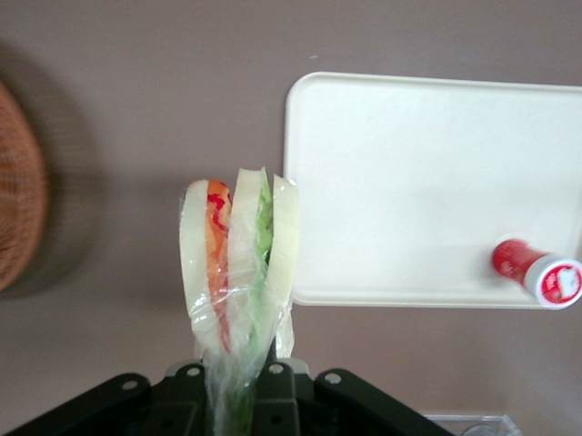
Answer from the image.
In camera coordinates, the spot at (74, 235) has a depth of 409 millimeters.
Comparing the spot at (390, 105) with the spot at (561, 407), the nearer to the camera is the spot at (390, 105).
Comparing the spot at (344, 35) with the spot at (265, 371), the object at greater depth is the spot at (344, 35).
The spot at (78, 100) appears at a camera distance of 375 millimeters.
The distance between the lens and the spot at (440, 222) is 423 millimeters.
